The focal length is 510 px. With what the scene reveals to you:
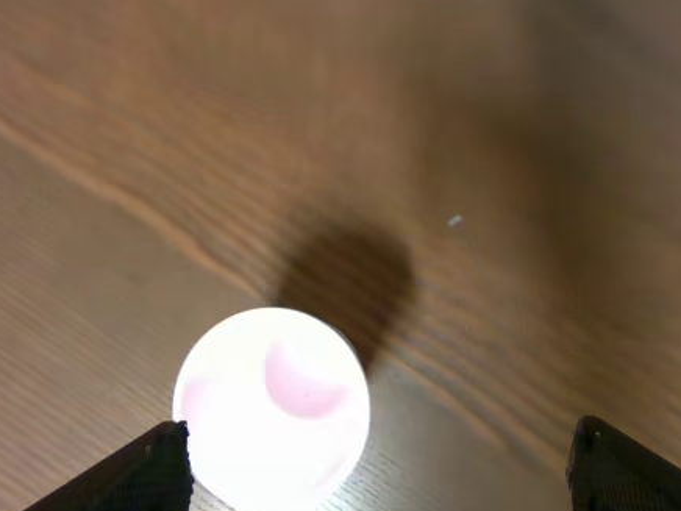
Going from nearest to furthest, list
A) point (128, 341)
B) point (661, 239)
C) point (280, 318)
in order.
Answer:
point (280, 318)
point (661, 239)
point (128, 341)

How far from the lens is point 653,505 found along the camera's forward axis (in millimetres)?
61

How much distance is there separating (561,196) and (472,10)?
0.390 feet

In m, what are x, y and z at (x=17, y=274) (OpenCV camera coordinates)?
(-0.189, 0.011, 0.307)

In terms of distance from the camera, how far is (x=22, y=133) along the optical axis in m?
0.314

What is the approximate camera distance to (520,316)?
0.273 metres

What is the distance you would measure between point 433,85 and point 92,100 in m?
0.201

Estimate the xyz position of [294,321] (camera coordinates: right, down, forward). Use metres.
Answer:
(-0.018, 0.027, 0.209)

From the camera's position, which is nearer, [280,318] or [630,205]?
[280,318]

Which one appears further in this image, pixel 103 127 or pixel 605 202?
pixel 103 127

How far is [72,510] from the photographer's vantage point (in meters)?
0.064

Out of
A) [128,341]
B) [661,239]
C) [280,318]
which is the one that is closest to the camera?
[280,318]

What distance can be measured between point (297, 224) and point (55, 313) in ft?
0.495

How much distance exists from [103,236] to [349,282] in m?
0.146

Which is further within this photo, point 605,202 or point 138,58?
point 138,58

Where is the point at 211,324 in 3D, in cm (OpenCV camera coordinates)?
(-7.3, 3.9, 29.2)

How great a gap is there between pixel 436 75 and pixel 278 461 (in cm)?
22.0

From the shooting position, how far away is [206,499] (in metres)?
0.284

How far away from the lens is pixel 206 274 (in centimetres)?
29.4

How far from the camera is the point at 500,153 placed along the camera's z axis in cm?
28.2

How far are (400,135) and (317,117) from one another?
0.160ft

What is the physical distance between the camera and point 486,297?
277mm

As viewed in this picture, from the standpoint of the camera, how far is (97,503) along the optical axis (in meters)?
0.066
